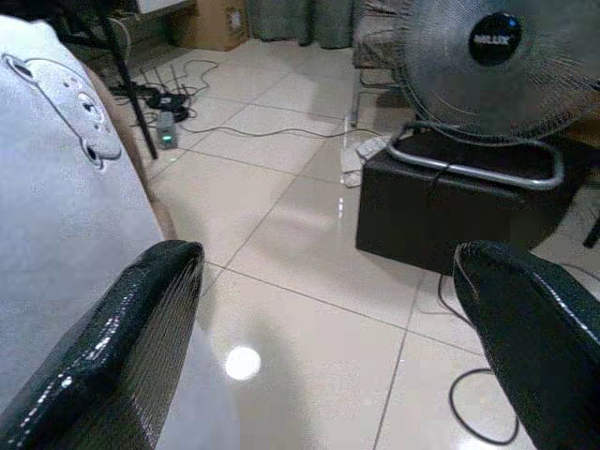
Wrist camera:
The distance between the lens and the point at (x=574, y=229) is 112.9 centimeters.
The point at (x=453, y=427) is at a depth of 76.8 centimeters.
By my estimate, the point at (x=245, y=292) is 103.4 centimeters from the camera.
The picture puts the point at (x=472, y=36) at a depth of 73.2 centimeters.
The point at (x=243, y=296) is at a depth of 102.4 centimeters.
